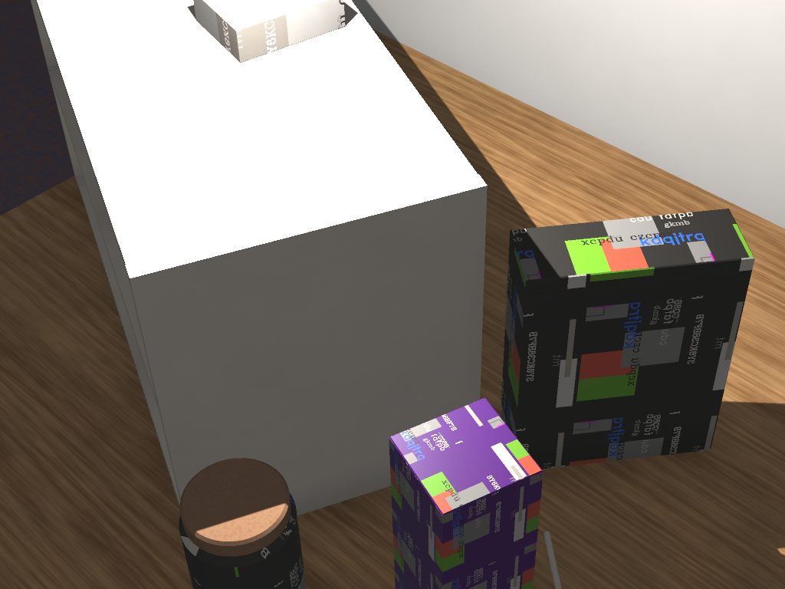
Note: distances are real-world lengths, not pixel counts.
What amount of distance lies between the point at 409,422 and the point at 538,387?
102mm

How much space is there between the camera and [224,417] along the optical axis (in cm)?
85.3

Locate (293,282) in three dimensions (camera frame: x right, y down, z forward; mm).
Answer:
(-65, -8, 795)

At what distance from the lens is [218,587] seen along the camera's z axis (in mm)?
788

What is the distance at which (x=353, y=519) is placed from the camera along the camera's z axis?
0.949 meters

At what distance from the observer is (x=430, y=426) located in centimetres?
75.1

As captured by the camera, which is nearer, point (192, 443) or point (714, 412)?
point (192, 443)

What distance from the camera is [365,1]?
1473 millimetres

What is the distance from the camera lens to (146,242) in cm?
77.0

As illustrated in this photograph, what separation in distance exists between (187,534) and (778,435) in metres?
0.501

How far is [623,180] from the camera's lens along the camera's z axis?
125.6 cm

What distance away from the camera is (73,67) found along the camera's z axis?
0.924 meters

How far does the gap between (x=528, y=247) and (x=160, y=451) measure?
1.178ft

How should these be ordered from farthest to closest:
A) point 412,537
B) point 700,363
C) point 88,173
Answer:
point 88,173 → point 700,363 → point 412,537

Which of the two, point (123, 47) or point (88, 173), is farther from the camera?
point (88, 173)

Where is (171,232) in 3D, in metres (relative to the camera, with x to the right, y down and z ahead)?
(-0.141, -0.039, 0.776)

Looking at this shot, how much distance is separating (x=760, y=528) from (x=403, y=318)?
0.328 metres
